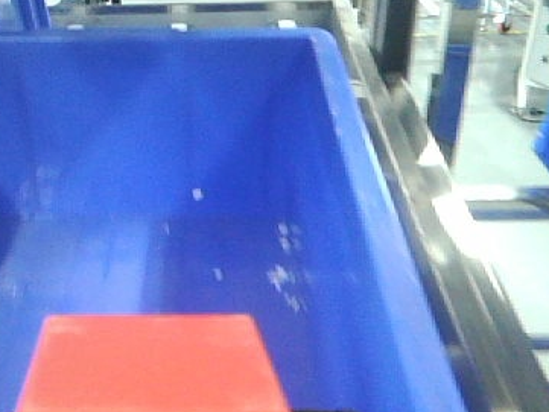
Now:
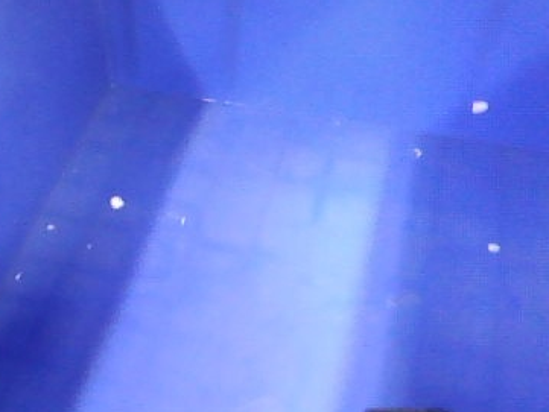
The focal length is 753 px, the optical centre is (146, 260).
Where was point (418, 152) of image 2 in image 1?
[167, 228]
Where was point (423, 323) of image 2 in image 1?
hidden
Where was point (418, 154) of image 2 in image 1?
[167, 229]
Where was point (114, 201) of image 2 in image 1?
out of view
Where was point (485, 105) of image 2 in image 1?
[200, 192]
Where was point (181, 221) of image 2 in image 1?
[13, 289]
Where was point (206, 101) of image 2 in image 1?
[20, 216]
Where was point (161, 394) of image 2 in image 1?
[12, 393]
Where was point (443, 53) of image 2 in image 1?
[165, 163]
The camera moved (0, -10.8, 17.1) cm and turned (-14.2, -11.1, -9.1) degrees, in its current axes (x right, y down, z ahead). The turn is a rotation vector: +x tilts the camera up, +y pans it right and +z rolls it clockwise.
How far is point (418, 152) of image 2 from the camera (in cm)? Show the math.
Match in image 1: (167, 228)
Lens distortion: small
With the camera's turn undone = (167, 228) rotated by (14.2, 11.1, 9.1) degrees = (341, 48)
Parallax in y = 48 - 152 = -104 px
Pixels from centre = 48 - 260 = -212 px
Depth = (focal length · move down - pixels from centre · move ahead) / parallax = (753 · (-10.8) - (-212) · 17.1) / (-104) = (-8132.4 - (-3625.2)) / (-104) = -4507.2 / (-104) = 43.3 cm
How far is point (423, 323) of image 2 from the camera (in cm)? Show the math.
Match in image 1: hidden, so can't triangulate
Depth by eye ≈ 36.4 cm
